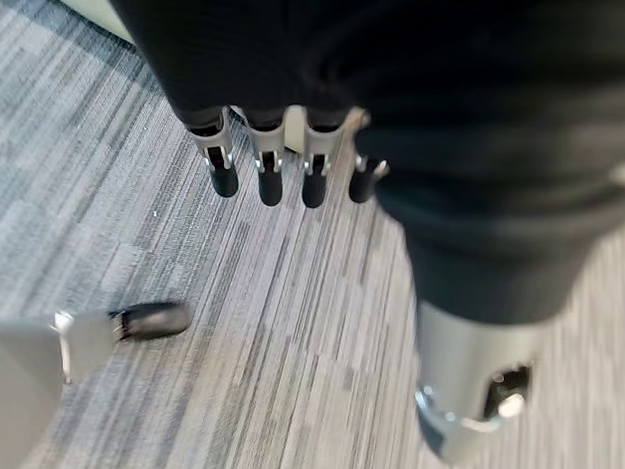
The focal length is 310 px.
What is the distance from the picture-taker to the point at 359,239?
0.819 metres

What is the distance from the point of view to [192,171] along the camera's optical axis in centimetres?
63.6

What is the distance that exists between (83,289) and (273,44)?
60.4 centimetres

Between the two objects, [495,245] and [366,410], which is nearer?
[495,245]

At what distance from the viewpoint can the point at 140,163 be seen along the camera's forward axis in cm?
59.9

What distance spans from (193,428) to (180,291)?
0.251 meters

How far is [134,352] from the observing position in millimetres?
536

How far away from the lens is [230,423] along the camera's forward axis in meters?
0.587

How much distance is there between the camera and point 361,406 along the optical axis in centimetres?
74.4

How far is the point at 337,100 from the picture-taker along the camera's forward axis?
0.233 feet

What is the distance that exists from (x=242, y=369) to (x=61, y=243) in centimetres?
38.6

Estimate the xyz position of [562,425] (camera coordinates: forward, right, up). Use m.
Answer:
(1.185, 1.000, -0.764)

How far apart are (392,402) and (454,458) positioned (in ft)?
2.778

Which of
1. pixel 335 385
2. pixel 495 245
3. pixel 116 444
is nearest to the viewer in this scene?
pixel 495 245

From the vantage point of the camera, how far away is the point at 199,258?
61.3 centimetres

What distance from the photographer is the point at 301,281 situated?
0.712 metres

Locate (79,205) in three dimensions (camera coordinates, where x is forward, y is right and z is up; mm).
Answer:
(547, -399, 49)

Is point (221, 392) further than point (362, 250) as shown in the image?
No

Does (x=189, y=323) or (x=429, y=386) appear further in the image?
(x=189, y=323)

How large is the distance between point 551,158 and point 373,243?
80.7 cm

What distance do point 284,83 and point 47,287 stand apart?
0.608m

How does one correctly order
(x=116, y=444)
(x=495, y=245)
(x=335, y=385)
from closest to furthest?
(x=495, y=245) → (x=116, y=444) → (x=335, y=385)

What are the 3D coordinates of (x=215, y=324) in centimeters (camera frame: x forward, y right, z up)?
(60.4, -18.9, -17.6)
